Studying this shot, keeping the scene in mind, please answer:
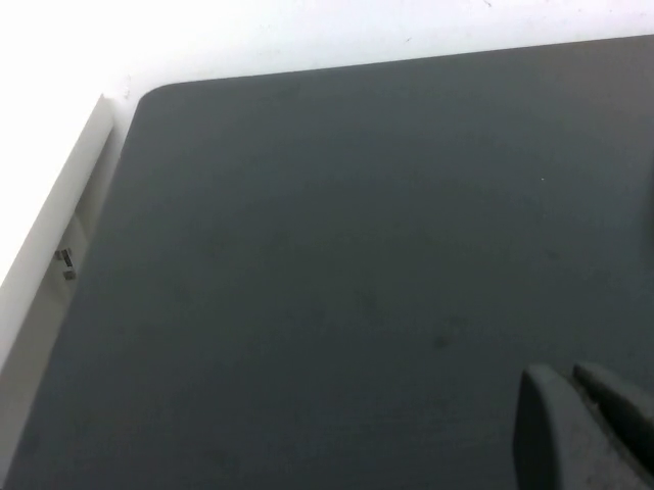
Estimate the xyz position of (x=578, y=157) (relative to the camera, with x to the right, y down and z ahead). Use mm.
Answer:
(191, -71, 463)

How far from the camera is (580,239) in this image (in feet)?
1.298

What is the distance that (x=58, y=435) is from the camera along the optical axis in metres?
0.318

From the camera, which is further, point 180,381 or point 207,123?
point 207,123

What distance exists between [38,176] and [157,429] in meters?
0.304

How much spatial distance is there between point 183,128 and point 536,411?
0.497 m

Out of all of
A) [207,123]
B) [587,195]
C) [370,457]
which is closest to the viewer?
[370,457]

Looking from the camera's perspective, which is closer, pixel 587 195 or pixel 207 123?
pixel 587 195

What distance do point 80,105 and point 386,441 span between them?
48.3cm

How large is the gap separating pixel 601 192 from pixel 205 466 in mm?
316

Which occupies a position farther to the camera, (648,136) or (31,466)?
(648,136)

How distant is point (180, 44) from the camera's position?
625mm

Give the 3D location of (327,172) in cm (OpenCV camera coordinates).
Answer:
(0.3, -6.3, 47.9)

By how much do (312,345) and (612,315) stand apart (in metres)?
0.168

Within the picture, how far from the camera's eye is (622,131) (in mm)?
485

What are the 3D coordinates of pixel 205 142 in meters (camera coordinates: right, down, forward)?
(-0.100, -0.095, 0.528)

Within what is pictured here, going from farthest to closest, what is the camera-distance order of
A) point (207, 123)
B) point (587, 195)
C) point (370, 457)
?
point (207, 123)
point (587, 195)
point (370, 457)

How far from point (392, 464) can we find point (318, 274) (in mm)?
137

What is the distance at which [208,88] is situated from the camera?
23.89 inches

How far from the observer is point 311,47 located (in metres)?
0.633

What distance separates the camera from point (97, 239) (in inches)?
17.18

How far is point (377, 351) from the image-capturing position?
342mm

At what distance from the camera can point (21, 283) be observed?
0.439 meters
